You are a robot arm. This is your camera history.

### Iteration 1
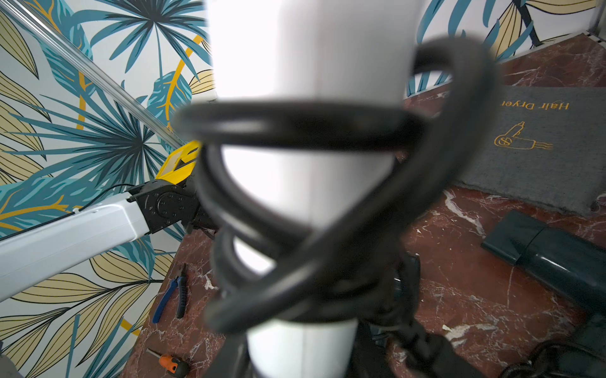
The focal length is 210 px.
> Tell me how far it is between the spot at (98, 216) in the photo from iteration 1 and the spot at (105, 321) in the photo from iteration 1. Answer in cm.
~54.2 cm

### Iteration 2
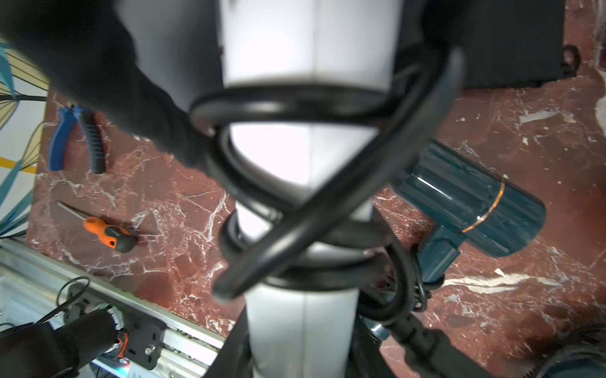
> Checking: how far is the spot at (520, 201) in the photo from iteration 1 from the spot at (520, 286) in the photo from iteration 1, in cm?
~12.6 cm
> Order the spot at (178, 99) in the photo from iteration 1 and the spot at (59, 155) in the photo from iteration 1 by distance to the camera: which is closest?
The spot at (59, 155) in the photo from iteration 1

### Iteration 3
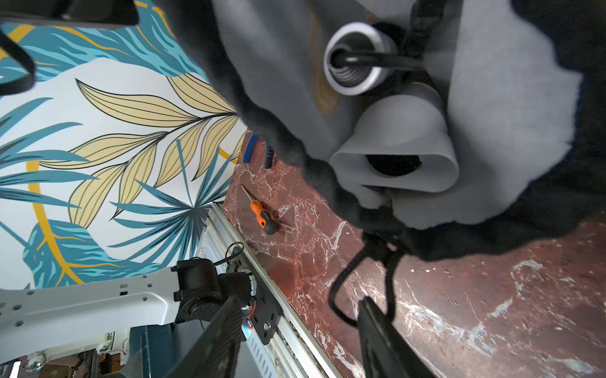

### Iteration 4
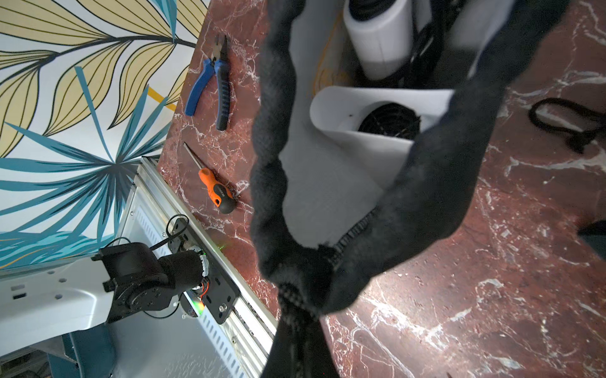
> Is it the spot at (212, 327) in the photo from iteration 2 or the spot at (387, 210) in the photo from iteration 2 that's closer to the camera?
The spot at (387, 210) in the photo from iteration 2
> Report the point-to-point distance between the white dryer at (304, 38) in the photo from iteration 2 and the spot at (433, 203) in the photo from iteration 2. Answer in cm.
~21.5 cm
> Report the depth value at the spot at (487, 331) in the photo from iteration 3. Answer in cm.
~18.6 cm
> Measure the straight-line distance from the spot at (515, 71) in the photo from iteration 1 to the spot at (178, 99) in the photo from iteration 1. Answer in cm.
~92.7 cm
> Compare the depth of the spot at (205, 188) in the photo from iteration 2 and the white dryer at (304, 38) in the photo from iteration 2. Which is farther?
The spot at (205, 188) in the photo from iteration 2
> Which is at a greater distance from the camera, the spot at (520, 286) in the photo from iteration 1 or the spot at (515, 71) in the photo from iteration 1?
The spot at (515, 71) in the photo from iteration 1
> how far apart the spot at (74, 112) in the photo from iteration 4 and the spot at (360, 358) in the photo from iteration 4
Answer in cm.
~60.7 cm
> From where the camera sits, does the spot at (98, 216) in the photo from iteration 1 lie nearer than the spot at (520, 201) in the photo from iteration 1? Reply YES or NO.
YES
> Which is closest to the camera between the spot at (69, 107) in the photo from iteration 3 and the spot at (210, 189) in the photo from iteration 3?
The spot at (69, 107) in the photo from iteration 3
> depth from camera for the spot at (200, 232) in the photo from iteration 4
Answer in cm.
~40.6 cm
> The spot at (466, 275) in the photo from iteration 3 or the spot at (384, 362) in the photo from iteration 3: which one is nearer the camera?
The spot at (384, 362) in the photo from iteration 3
